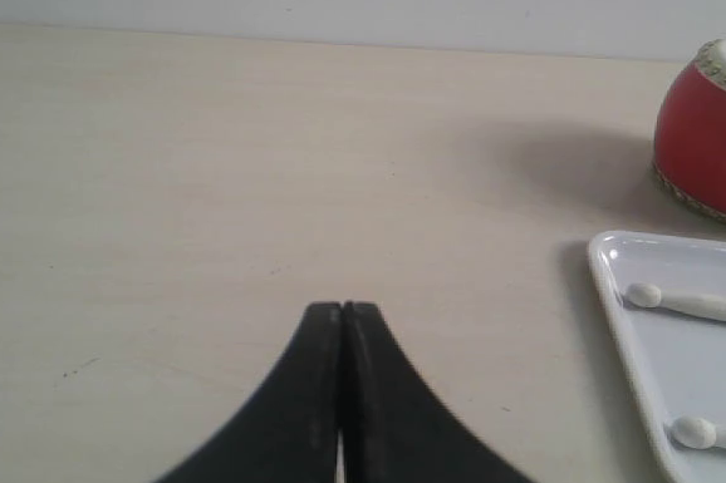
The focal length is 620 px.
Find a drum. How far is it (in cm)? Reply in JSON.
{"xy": [702, 136], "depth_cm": 43.2}
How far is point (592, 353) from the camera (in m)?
0.345
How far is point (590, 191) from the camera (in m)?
0.472
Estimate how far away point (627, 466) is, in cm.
29.1
